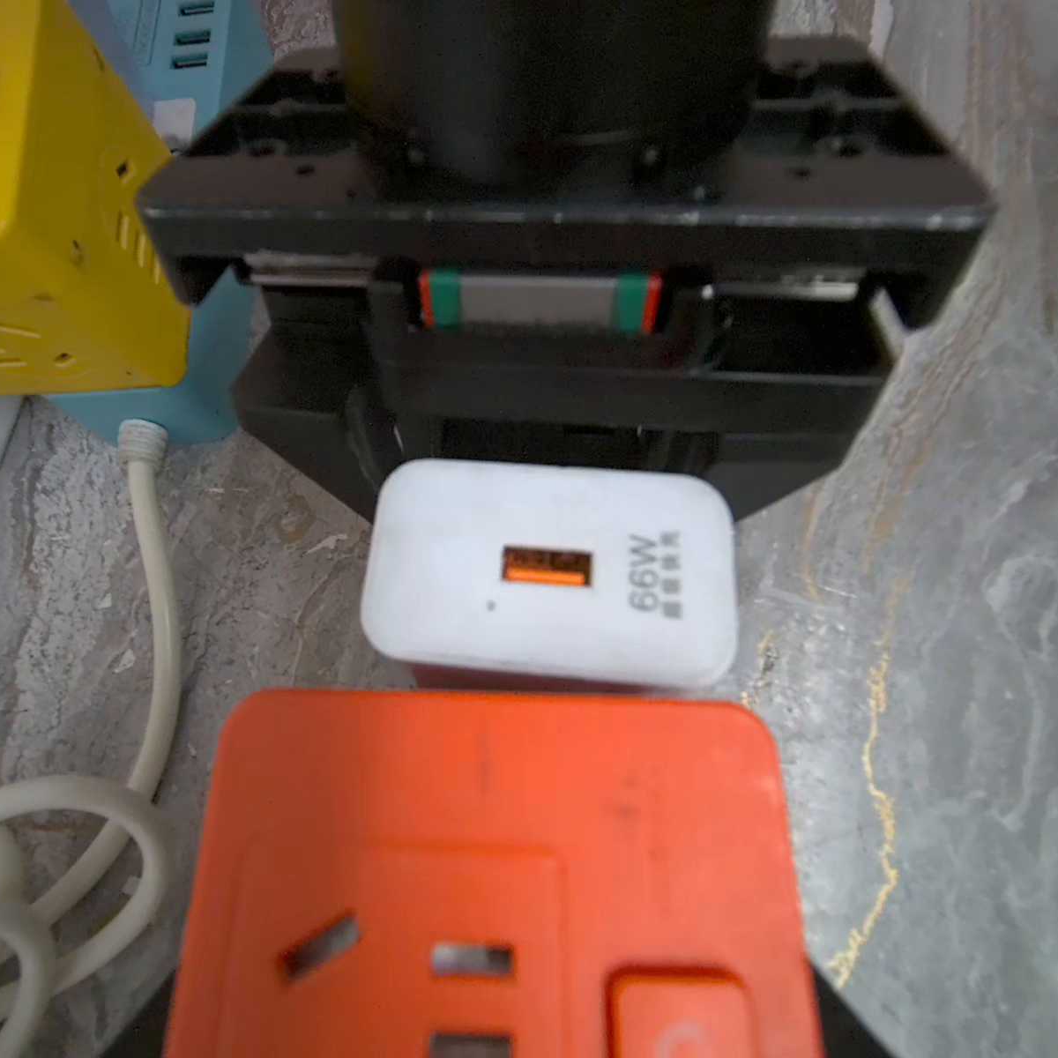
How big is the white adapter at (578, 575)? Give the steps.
Actual size ≈ 4.7 cm
Edge pixels: (368, 562), (735, 585)
Size in pixels = √((735 - 368)² + (585 - 562)²) = 368 px
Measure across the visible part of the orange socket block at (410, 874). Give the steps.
Actual size ≈ 5.8 cm
Edge pixels: (197, 874), (793, 874)
Size in pixels = 793 - 197 = 596 px
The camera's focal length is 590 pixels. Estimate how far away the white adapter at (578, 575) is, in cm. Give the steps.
Depth = focal length · actual size / size in pixels = 590 · 4.7 / 368 = 7.5 cm
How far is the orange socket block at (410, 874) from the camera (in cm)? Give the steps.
Depth = focal length · actual size / size in pixels = 590 · 5.8 / 596 = 5.7 cm
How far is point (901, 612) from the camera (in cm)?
16.2
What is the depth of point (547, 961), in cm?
5.4
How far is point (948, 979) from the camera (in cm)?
14.1
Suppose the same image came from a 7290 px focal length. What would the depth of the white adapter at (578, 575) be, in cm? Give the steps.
Depth = focal length · actual size / size in pixels = 7290 · 4.7 / 368 = 93.1 cm
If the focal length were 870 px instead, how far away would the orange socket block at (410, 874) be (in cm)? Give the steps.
Depth = focal length · actual size / size in pixels = 870 · 5.8 / 596 = 8.5 cm
